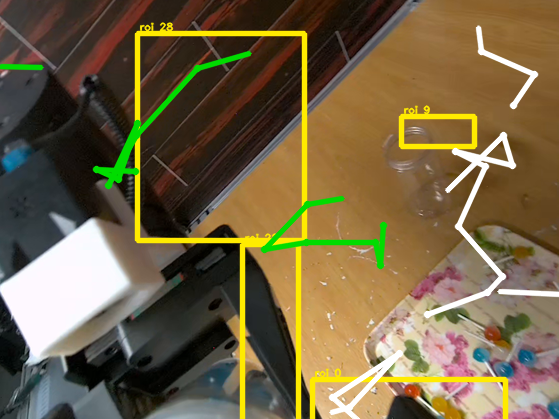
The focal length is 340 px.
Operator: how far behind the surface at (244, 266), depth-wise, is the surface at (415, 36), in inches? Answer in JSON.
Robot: {"result_in": 21.5}
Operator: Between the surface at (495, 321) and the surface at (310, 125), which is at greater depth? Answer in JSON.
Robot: {"result": "surface at (310, 125)"}
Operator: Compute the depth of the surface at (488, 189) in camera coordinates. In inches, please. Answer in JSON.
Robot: {"result_in": 18.8}
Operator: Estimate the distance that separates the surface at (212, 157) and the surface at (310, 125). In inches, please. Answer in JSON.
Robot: {"result_in": 9.0}
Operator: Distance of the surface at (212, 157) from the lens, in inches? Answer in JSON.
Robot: {"result_in": 30.3}
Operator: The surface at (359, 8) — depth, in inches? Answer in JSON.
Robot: {"result_in": 30.2}
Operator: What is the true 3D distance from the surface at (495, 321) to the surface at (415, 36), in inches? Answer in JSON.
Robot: {"result_in": 20.1}
